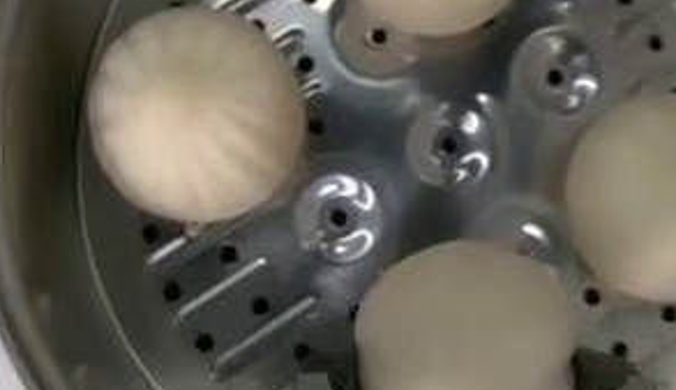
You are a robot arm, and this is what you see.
The others at [194, 116] and pixel [188, 148] sit about 11 mm from each other.
The steamer at [31, 151] and pixel [416, 8] are 140 mm apart.
The 3D distance between pixel [407, 77] and pixel [185, 183] comes to 97 mm.
The depth of the others at [194, 116] is 253 mm.
From where the picture was taken, the steamer at [31, 151] is about 261 mm away.
Pixel [185, 183] has a depth from the camera of 262 mm.
From pixel [218, 301] to pixel [628, 266] it is 154 mm.
